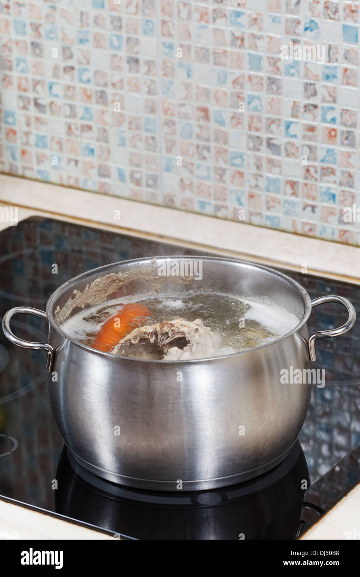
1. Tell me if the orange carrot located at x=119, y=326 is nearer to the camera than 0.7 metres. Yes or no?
no
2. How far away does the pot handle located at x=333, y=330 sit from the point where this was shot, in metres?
1.121 metres
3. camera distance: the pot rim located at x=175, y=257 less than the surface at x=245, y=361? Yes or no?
no
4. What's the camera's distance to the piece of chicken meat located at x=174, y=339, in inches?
45.4 inches
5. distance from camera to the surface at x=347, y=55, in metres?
1.449 metres
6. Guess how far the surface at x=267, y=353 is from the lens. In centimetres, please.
106.5 centimetres
